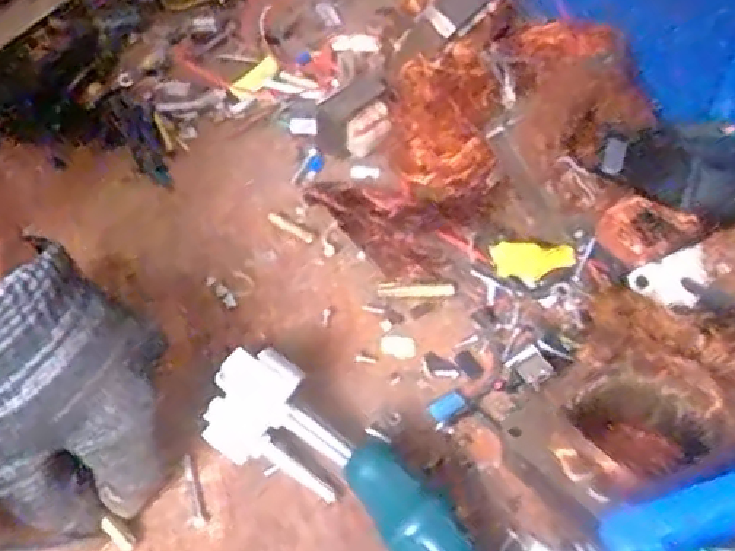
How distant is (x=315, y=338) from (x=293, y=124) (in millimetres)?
167

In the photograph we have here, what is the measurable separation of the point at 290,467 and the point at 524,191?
20.3 centimetres

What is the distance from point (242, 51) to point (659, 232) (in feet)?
1.051

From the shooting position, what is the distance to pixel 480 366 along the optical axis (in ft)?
1.395

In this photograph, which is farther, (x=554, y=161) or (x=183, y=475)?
(x=554, y=161)

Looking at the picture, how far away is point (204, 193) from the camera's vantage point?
19.81 inches

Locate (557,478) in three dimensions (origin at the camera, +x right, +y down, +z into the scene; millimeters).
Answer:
(77, 83, 342)

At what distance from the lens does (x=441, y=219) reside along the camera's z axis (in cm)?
47.3

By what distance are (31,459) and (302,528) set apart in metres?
0.121

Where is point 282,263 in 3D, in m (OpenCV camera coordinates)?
(-0.048, -0.007, 0.467)

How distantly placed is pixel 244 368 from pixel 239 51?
0.299 metres

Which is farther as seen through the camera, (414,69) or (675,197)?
(414,69)

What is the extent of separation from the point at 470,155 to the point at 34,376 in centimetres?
27.7

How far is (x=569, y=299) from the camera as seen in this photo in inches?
17.73

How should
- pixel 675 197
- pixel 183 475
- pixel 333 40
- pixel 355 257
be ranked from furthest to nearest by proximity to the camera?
1. pixel 333 40
2. pixel 355 257
3. pixel 675 197
4. pixel 183 475

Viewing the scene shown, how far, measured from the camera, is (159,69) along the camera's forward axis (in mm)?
581

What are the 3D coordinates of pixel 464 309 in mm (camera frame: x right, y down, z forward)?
(51, 18, 446)

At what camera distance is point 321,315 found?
17.60 inches

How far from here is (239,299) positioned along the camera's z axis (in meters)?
0.452

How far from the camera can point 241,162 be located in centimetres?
52.0

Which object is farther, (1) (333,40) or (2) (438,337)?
(1) (333,40)

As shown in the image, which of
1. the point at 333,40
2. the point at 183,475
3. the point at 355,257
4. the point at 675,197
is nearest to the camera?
the point at 183,475

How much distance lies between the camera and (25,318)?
0.983 feet
